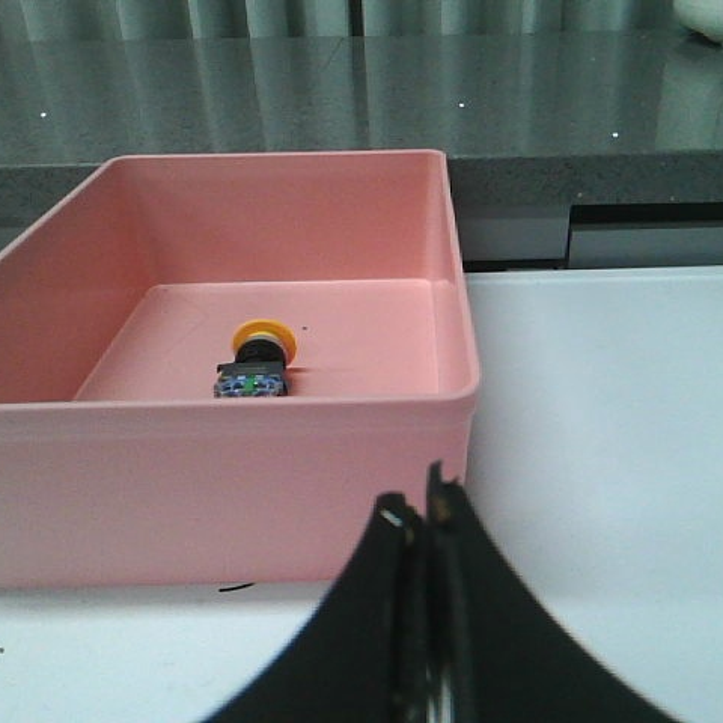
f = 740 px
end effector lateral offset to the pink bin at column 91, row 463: left by 123 millimeters
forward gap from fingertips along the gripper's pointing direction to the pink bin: 147 millimeters
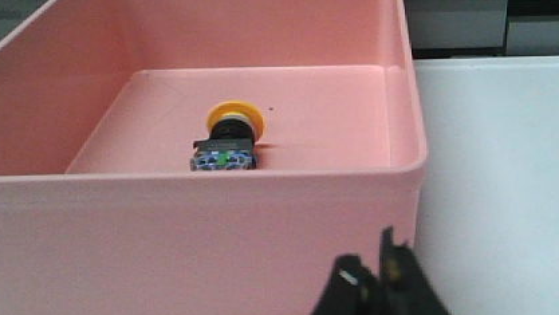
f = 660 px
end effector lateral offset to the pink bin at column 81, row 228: left by 123 millimeters
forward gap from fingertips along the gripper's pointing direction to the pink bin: 147 millimeters
